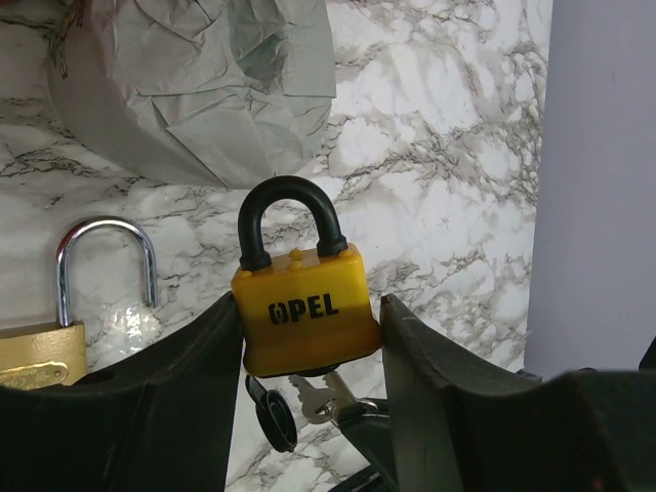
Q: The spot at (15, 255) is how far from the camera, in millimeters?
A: 211mm
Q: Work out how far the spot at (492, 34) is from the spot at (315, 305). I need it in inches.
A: 19.6in
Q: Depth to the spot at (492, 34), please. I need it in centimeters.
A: 48.4cm
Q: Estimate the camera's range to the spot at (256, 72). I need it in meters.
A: 0.173m
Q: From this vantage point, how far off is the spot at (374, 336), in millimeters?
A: 132mm
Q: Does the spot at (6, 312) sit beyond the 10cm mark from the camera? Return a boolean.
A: true
